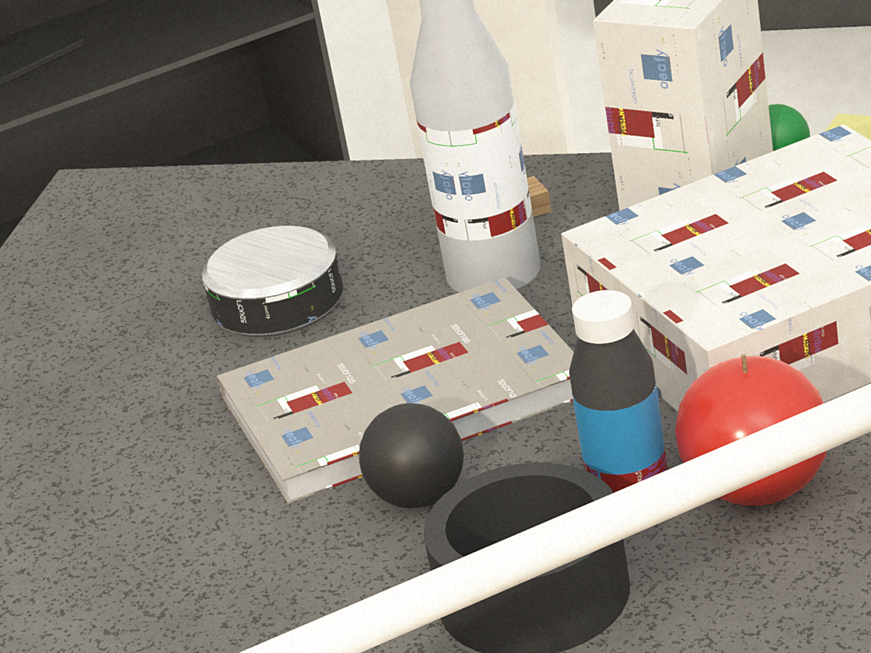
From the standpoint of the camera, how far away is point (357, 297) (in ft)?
4.956

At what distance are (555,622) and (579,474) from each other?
88 mm

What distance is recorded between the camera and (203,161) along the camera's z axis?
269.6 centimetres

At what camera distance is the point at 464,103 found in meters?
1.418

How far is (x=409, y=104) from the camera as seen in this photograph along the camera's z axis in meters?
2.889

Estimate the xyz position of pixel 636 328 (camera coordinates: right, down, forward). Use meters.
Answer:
(0.113, 0.001, 1.355)

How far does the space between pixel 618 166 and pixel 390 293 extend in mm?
163

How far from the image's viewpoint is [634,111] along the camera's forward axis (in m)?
1.455

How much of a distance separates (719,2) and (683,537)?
354mm

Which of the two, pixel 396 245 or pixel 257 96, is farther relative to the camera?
pixel 257 96

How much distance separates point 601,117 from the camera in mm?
3102

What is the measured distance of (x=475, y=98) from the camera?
4.650 ft

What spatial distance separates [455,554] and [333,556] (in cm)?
11.7

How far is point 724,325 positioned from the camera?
4.241ft

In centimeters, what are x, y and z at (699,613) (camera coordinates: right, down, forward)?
(13.1, 14.2, 119.0)

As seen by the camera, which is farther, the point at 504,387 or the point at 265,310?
the point at 265,310

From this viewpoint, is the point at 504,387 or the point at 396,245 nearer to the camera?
the point at 504,387

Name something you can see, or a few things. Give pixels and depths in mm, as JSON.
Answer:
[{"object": "bottle", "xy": [615, 393], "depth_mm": 1219}, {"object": "can", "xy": [273, 281], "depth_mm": 1474}]
